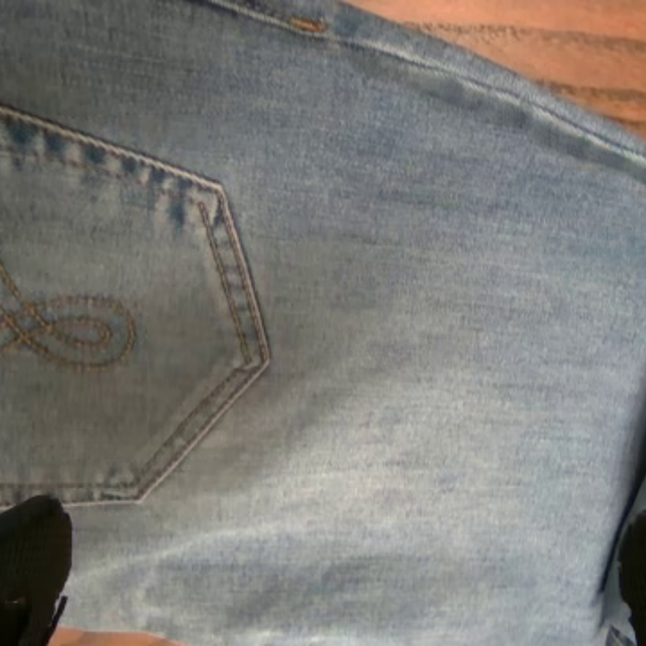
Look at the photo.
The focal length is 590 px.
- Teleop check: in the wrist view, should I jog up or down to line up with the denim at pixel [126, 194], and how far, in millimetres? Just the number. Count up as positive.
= 30
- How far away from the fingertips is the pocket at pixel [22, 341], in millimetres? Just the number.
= 142
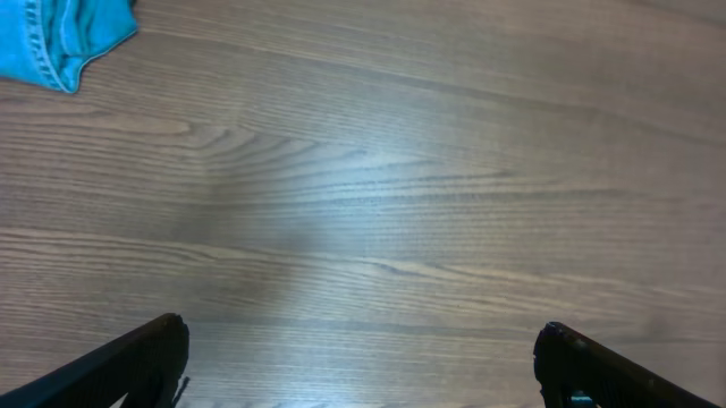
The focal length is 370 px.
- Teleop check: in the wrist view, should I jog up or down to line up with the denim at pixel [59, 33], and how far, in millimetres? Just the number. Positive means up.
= 67
